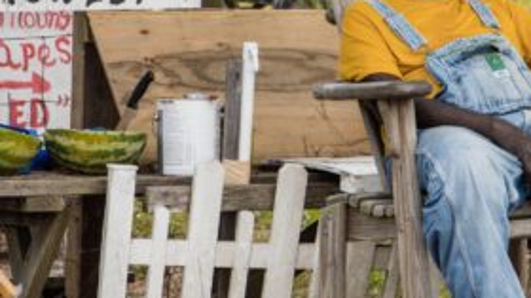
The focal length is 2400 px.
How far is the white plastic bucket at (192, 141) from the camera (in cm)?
712.1
